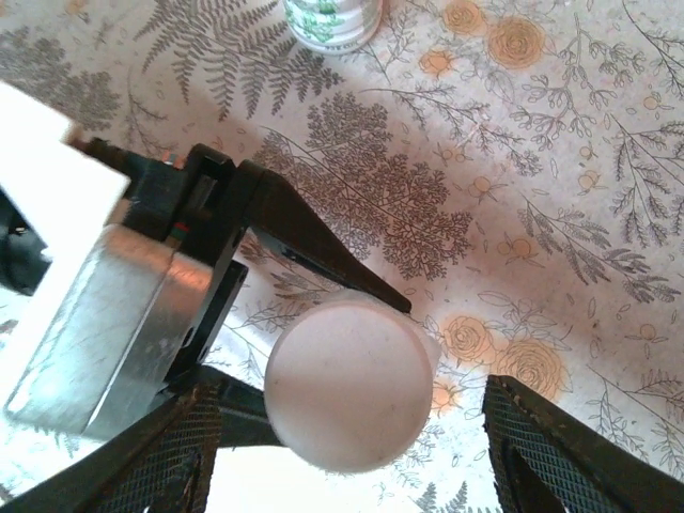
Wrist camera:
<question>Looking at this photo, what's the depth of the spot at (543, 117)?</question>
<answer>10.8 inches</answer>
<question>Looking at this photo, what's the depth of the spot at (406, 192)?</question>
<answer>10.7 inches</answer>
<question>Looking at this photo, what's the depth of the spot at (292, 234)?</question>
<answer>6.0 inches</answer>
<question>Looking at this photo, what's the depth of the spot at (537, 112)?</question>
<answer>10.8 inches</answer>
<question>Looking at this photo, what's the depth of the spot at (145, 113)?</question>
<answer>11.6 inches</answer>
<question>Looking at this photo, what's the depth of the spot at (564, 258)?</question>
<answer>10.2 inches</answer>
